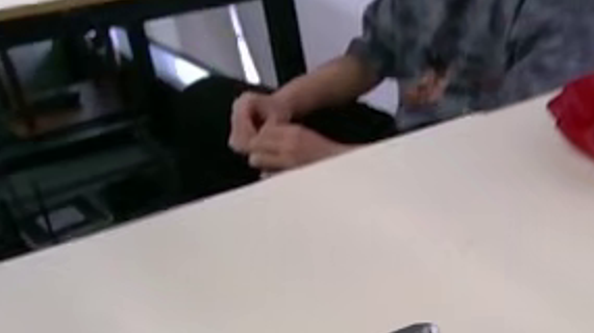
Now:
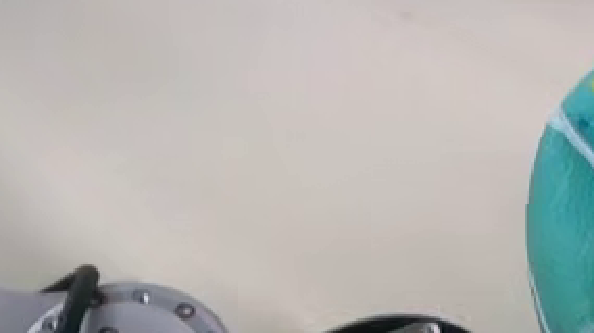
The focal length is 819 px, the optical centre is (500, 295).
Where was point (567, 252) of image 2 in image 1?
out of view
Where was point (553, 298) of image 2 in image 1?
out of view
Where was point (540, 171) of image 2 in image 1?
out of view
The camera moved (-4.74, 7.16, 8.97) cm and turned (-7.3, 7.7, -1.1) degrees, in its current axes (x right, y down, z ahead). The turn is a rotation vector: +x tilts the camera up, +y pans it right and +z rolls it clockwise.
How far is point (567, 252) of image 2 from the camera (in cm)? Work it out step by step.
Same point in image 1: out of view, so can't triangulate
Depth by eye ~ 25.4 cm
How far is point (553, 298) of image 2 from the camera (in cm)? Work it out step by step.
Same point in image 1: out of view, so can't triangulate
Depth by eye ~ 25.3 cm
